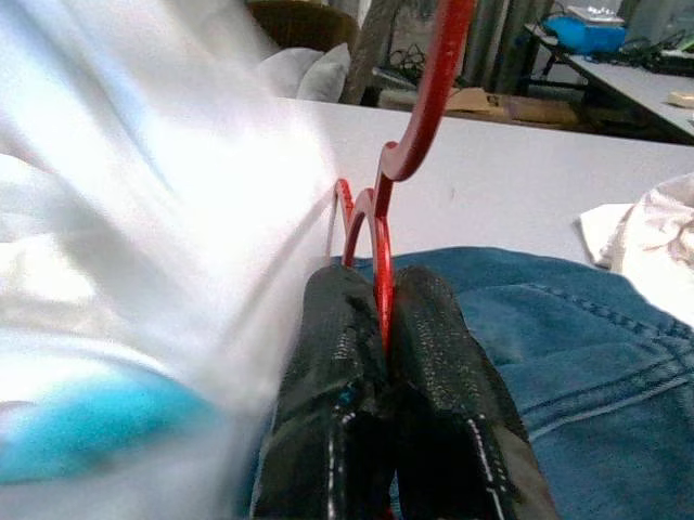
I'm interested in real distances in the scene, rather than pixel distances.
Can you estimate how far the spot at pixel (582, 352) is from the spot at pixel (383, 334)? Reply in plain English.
The distance of the spot at pixel (383, 334) from the spot at pixel (582, 352) is about 6.4 inches.
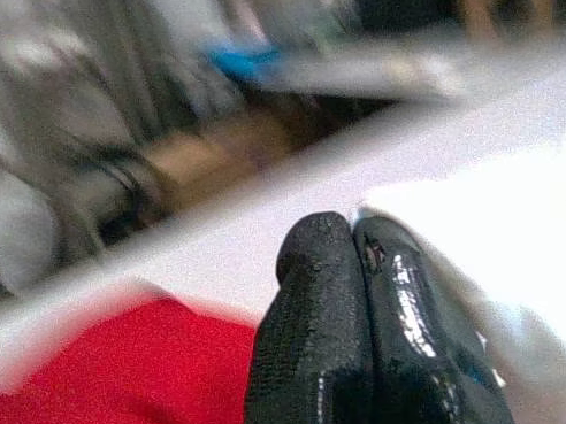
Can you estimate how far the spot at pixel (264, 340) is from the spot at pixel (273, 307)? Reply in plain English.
The distance of the spot at pixel (273, 307) from the spot at pixel (264, 340) is about 0.2 inches.
